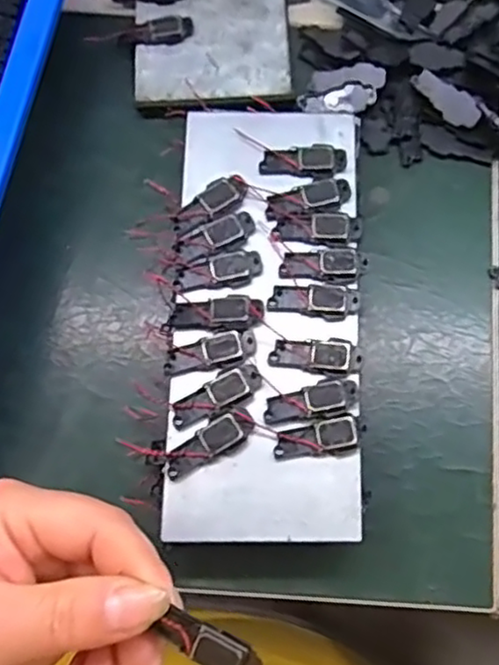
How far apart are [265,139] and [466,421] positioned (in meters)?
0.161

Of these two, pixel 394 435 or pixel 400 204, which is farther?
pixel 400 204

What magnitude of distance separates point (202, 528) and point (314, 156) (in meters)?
0.173

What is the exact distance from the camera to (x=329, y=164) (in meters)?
0.305

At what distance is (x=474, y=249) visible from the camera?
317 millimetres

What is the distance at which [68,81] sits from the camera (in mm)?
363

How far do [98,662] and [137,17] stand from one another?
1.037 ft

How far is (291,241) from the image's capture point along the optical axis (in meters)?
0.295

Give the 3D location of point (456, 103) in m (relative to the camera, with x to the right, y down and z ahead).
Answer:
(0.106, -0.116, 0.332)

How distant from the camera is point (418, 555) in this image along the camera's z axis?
0.271 metres

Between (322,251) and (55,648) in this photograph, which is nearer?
(55,648)

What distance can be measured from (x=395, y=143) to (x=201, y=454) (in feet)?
0.619

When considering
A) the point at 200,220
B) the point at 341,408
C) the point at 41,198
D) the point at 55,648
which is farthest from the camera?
the point at 41,198

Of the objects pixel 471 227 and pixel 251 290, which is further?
pixel 471 227

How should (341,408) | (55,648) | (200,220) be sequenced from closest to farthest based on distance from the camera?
(55,648) < (341,408) < (200,220)

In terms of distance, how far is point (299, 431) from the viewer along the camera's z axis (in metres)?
0.266

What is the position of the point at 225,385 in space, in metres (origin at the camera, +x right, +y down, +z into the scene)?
(-0.009, 0.022, 0.273)

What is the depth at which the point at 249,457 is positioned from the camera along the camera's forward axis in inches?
10.52

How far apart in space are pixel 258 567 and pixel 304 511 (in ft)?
0.126

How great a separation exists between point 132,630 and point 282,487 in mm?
81

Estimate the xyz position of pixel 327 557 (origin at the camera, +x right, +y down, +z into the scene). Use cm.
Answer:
(3.4, 9.8, 27.6)

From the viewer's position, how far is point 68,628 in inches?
7.84

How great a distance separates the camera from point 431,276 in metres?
0.314
